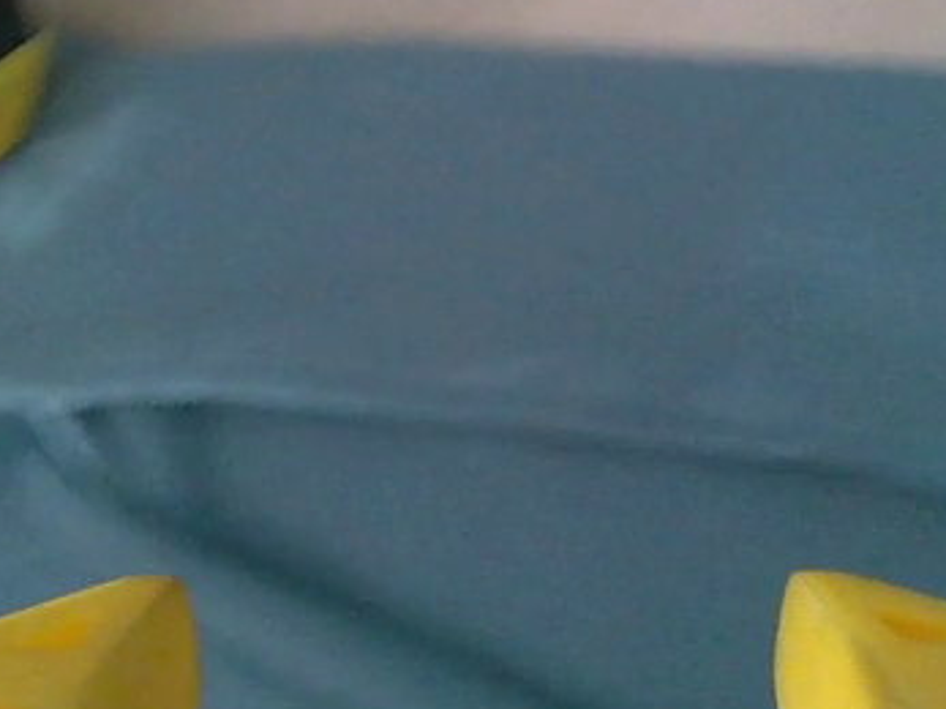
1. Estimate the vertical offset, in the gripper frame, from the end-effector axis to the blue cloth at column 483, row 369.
down: 1.5 inches
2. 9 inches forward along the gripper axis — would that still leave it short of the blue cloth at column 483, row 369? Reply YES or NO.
NO
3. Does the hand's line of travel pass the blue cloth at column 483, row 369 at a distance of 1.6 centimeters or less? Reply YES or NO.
NO
